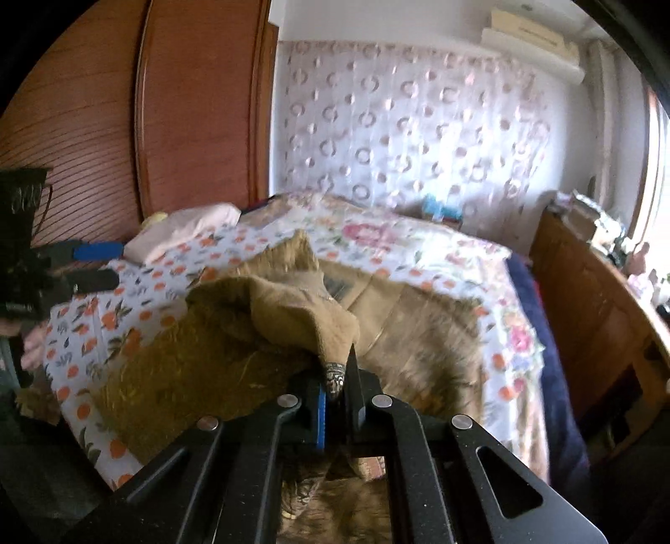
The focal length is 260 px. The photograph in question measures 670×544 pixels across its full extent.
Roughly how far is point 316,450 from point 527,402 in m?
0.759

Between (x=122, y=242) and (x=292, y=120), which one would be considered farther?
(x=292, y=120)

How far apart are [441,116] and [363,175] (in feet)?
2.672

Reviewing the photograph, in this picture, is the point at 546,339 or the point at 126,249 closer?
the point at 126,249

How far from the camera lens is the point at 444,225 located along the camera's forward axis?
67.53 inches

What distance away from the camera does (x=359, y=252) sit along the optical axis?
42.81 inches

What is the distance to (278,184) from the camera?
7.465ft

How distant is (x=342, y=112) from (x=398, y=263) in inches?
58.00

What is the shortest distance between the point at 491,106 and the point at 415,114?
605 mm

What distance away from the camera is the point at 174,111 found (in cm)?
67.9

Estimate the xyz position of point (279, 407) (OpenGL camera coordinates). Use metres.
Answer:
(-0.018, -0.040, -0.078)

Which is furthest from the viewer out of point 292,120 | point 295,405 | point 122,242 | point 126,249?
point 292,120

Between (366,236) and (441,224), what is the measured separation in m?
0.828

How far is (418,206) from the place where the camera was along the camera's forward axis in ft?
6.428

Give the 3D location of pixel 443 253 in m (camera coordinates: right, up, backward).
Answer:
(0.515, 0.155, -1.152)

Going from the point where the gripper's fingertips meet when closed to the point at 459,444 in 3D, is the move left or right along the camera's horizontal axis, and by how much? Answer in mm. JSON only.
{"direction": "right", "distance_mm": 35}

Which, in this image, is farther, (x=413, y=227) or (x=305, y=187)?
(x=305, y=187)

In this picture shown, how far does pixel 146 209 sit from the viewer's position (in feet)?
2.438

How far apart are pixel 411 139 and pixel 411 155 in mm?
122

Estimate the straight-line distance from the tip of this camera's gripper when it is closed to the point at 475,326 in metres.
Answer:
0.251

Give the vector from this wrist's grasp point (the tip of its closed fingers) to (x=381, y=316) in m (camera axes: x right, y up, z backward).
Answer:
(0.057, 0.000, -0.185)

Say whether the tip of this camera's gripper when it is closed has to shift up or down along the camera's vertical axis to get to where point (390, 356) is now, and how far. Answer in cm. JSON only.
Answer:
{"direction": "down", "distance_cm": 3.6}

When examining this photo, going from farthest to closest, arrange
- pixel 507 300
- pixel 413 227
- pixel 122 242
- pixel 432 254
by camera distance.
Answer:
pixel 413 227 > pixel 432 254 > pixel 507 300 > pixel 122 242

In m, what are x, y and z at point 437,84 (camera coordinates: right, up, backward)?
(0.757, 1.480, -1.368)

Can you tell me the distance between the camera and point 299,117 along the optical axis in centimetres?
186.3

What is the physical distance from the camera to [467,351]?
25.9 centimetres

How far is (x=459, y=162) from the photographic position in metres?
1.652
